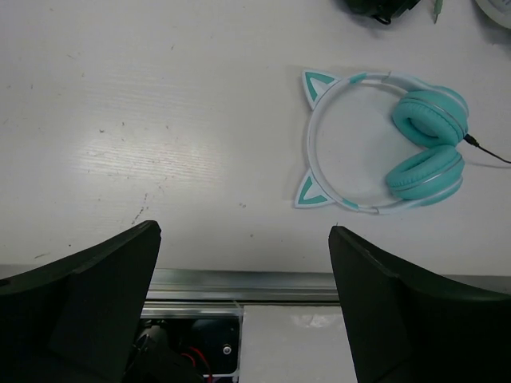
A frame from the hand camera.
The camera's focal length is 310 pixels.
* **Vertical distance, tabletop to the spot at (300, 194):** 0.019 m.
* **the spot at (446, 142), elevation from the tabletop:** 0.057 m.
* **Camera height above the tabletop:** 0.392 m.
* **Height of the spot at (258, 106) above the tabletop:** 0.000 m.
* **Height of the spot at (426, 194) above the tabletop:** 0.063 m.
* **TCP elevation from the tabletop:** 0.244 m.
